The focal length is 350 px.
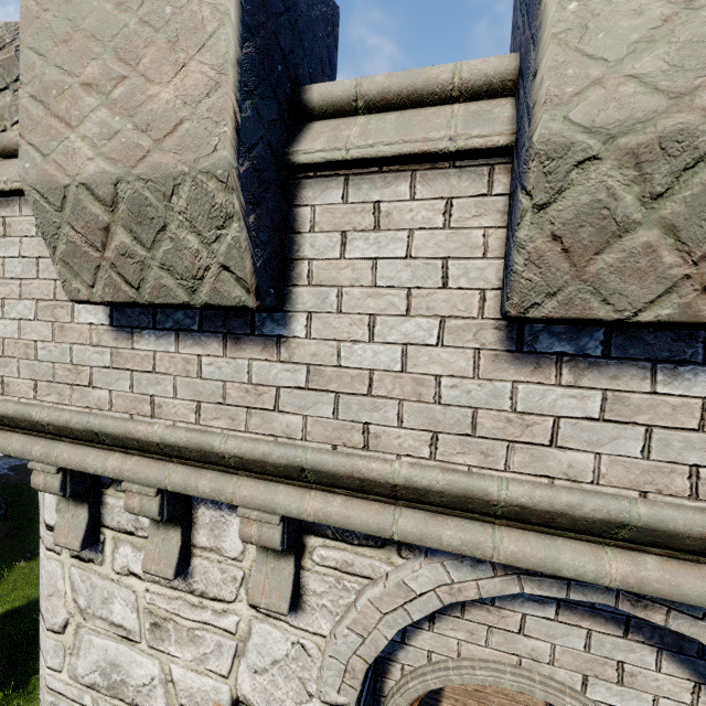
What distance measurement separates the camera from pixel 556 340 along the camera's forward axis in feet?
5.51

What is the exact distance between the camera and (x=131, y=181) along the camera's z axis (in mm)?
1728

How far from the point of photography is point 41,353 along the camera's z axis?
8.75 feet

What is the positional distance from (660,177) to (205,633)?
411 cm

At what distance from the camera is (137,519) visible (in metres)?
3.11

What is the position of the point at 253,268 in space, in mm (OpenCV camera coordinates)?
(-499, -422, 1764)

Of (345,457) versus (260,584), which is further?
(260,584)

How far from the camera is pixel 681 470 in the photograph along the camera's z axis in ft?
5.14

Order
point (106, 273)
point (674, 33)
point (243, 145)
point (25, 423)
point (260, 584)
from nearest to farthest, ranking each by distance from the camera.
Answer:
point (674, 33), point (243, 145), point (106, 273), point (260, 584), point (25, 423)

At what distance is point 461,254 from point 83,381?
271cm

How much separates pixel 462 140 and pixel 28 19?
235 centimetres

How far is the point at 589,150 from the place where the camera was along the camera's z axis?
119 centimetres

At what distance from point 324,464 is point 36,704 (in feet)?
70.1

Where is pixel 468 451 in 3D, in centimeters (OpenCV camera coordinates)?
(59, 51, 182)

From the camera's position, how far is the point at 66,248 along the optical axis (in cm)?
202

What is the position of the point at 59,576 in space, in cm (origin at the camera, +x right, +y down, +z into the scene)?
(-286, 217, 343)

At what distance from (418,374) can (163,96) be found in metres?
1.80

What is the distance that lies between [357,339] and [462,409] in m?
0.67

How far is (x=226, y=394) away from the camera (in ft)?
7.27

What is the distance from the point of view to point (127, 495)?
105 inches

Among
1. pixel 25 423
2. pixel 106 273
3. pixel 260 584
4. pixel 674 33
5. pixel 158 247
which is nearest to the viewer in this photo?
pixel 674 33

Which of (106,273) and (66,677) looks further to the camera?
(66,677)

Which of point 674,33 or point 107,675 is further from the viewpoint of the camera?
point 107,675
